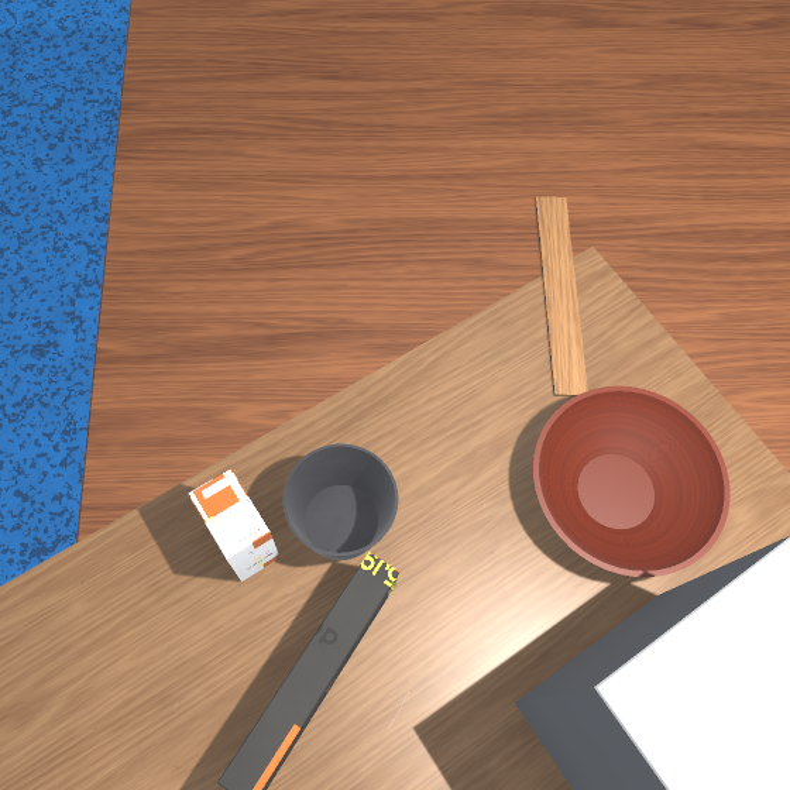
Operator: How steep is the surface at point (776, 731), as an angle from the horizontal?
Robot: 0°.
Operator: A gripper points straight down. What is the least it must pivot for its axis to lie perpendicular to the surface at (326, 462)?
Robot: 81°.
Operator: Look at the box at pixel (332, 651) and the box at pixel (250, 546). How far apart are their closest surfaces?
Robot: 0.055 meters.
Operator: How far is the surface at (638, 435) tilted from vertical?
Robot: 52°.
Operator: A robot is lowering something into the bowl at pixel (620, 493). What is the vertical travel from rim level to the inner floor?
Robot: 0.035 meters.
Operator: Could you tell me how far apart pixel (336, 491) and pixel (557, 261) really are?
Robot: 0.269 meters.
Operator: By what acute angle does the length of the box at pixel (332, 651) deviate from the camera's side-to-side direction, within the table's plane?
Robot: 58°.
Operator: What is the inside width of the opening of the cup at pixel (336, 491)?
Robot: 0.071 meters.
